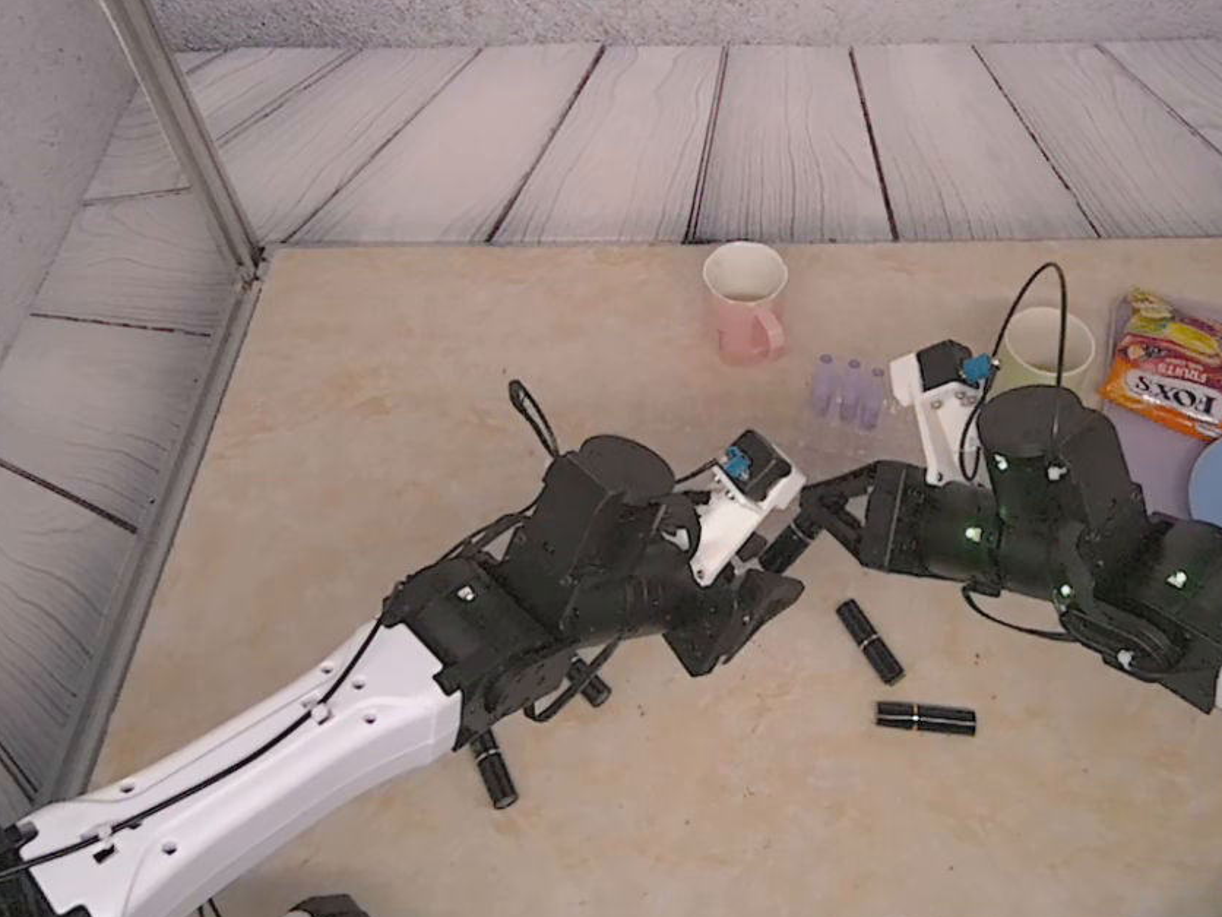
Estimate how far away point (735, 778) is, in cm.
86.2
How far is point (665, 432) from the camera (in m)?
1.085
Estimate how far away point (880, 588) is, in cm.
96.7
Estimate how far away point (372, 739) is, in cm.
50.1
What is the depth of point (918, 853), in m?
0.827
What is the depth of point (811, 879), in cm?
81.9
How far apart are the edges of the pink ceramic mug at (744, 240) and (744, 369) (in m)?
0.127
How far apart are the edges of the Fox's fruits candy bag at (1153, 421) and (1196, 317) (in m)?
0.124
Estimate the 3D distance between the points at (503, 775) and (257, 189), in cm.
69.9
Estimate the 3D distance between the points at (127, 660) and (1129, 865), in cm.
82.4
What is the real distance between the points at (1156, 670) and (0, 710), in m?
0.833
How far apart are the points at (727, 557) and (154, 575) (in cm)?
60.8
